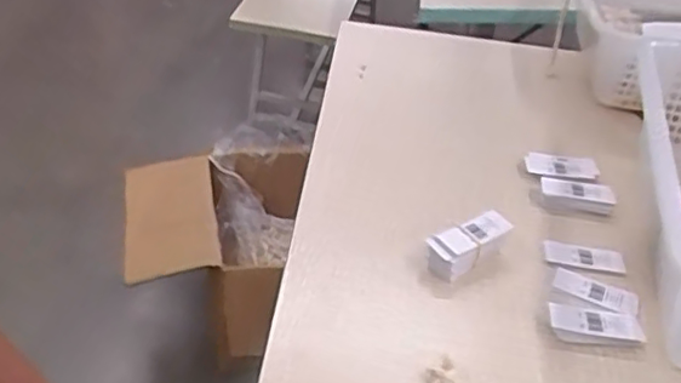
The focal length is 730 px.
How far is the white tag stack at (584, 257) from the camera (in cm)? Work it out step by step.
Endpoints: (543, 250), (624, 264)
Actual size ≈ 8.7 cm
Size in the image = √((624 − 543)² + (264 − 250)²) = 82 px
Depth = focal length × actual size / size in the image = 730 × 8.7 / 82 = 77.5 cm
